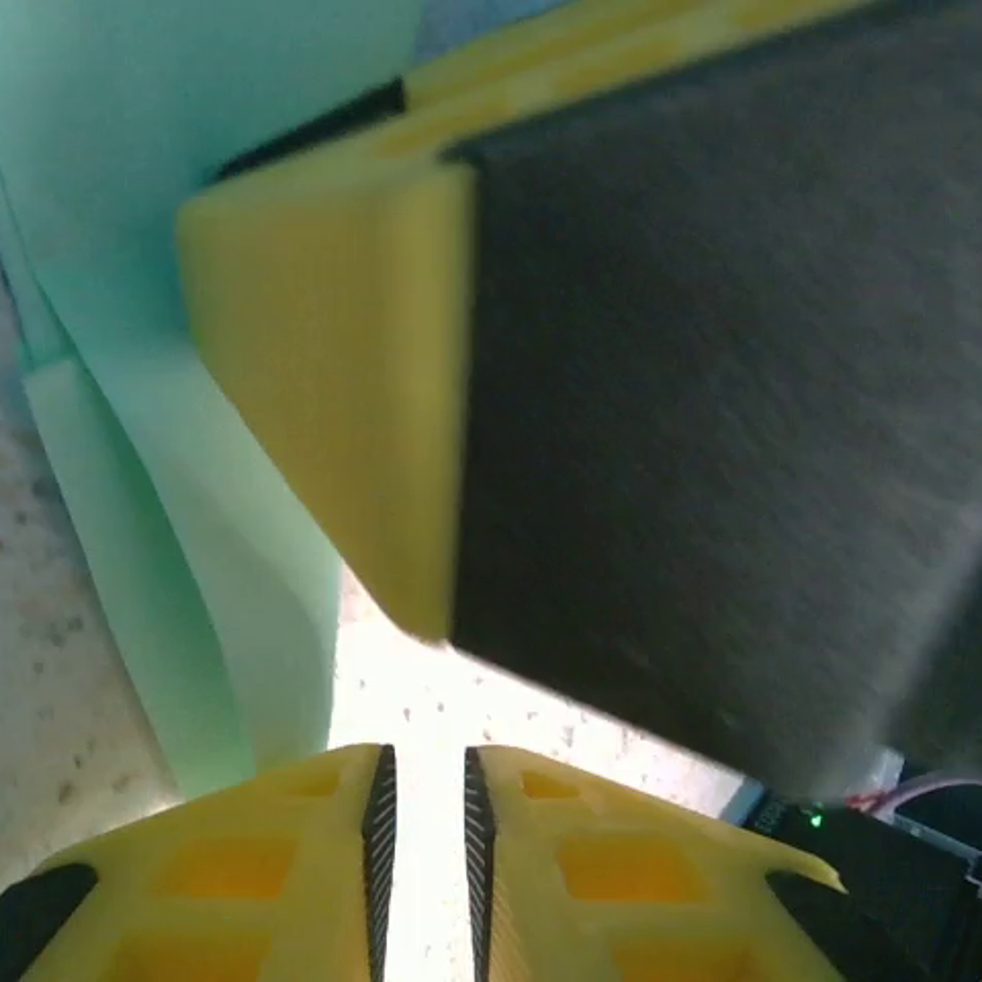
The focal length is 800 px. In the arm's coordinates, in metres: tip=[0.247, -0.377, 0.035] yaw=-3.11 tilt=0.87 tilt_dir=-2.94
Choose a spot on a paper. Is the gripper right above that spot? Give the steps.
Paper: at (99, 107)
Going straight down, the gripper lands at: (300, 705)
Gap right in the picture ≈ -0.019 m
Gap up in the picture ≈ 0.072 m
Picture right, in the arm's axes = (cos(yaw), sin(yaw)) = (cos(-3.11), sin(-3.11)) = (-1.000, -0.032)
Picture up, in the arm's axes = (-sin(yaw), cos(yaw)) = (0.032, -1.000)
Move = gap right × picture right + gap up × picture up = -0.019 × (-1.000, -0.032) + 0.072 × (0.032, -1.000) = (0.021, -0.071) m
Goal = tip + move = (0.247, -0.377) + (0.021, -0.071) = (0.268, -0.448) m
Length of the move = √(0.021² + (-0.071)²) = 0.074 m
Lined up (within 0.02 m)? 0.074 ≥ 0.02, so no
